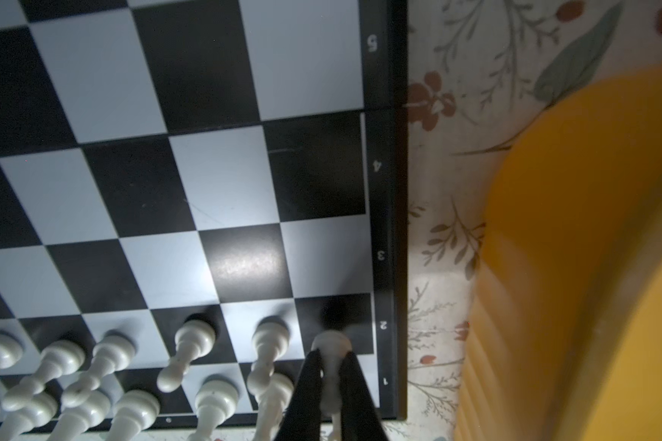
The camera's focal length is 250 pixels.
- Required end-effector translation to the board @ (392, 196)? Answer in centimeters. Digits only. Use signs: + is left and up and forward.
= [-2.2, +5.5, +2.2]
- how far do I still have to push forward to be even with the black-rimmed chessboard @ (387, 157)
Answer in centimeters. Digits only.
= 2.3
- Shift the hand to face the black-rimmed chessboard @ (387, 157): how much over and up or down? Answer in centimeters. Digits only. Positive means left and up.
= [-1.9, +6.7]
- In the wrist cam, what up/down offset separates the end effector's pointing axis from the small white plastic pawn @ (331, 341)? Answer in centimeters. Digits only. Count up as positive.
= +0.9
